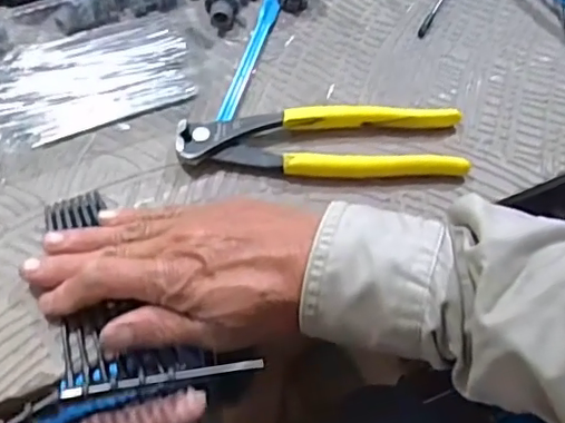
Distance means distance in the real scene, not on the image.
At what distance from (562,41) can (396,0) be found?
0.11 metres

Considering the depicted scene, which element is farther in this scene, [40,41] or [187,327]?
[40,41]

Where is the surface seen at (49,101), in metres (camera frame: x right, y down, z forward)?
(-0.143, -0.067, 0.401)

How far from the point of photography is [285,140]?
38.7cm

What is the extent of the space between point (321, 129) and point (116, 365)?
0.575 feet

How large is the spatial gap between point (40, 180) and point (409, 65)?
238 millimetres

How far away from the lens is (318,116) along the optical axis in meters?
0.38

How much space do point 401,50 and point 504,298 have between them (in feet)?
0.70

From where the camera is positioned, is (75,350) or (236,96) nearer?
(75,350)

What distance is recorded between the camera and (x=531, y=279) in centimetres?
26.4

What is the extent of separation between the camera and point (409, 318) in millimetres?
284

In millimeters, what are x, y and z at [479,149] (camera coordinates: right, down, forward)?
(117, -37, 381)

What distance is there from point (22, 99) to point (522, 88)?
31.0 centimetres

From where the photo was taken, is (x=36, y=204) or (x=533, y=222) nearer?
(x=533, y=222)

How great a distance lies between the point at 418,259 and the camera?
0.946 feet

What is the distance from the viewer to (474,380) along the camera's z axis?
0.922ft

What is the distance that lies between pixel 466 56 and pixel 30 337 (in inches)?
12.17

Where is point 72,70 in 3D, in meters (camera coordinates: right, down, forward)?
(-0.133, -0.089, 0.414)

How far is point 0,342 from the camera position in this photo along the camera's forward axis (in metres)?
0.32

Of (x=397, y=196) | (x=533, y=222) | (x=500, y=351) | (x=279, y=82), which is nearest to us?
(x=500, y=351)

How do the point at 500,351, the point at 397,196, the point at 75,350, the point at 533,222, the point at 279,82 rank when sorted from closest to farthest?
1. the point at 500,351
2. the point at 533,222
3. the point at 75,350
4. the point at 397,196
5. the point at 279,82

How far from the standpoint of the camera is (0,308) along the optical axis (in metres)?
0.33

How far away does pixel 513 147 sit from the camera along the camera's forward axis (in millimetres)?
380
